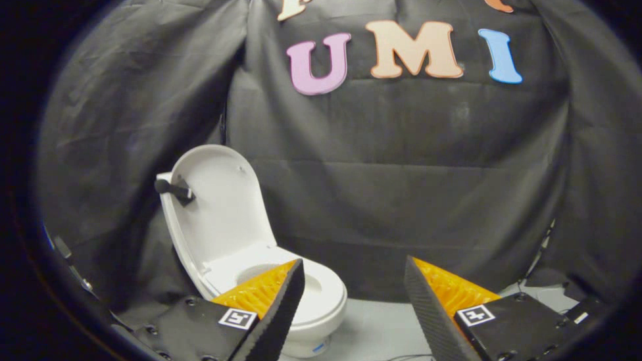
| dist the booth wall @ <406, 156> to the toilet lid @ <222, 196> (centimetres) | 64.7 |
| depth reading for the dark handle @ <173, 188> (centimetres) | 49.0 |
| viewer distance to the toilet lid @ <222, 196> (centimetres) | 66.1 |
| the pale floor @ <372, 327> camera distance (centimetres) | 62.4 |
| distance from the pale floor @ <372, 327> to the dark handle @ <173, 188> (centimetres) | 86.1 |
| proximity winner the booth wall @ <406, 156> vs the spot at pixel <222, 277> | spot at pixel <222, 277> |
